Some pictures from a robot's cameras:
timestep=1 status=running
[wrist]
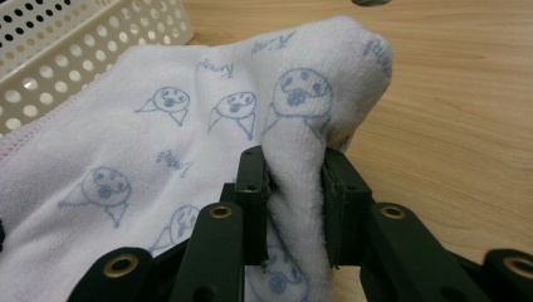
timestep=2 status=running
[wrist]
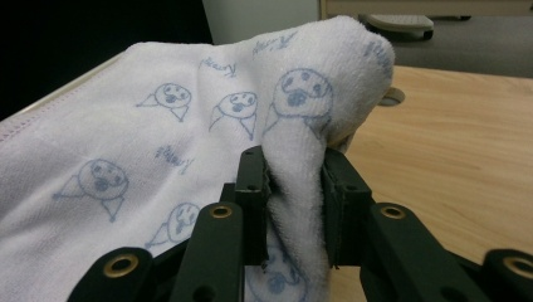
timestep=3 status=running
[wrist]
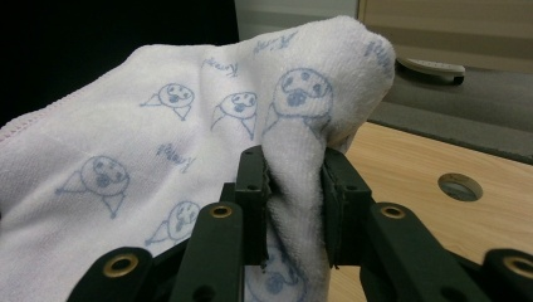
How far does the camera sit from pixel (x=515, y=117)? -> 129.5 cm
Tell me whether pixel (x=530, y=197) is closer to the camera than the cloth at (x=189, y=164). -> no
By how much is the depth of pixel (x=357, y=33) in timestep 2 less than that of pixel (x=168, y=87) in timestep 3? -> 7.2 cm
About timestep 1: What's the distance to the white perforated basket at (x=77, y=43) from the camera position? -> 22.7 cm
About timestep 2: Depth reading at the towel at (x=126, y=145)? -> 11.8 cm
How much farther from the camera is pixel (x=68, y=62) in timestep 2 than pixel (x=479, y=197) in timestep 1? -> 82.6 cm
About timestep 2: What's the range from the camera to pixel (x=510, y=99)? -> 32.6 cm
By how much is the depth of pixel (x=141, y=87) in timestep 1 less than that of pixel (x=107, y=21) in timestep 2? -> 88.5 cm
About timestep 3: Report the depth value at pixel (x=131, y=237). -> 9.6 cm
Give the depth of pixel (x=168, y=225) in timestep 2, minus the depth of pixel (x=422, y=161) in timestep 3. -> -29.8 cm
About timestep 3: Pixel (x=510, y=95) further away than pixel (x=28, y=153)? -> yes
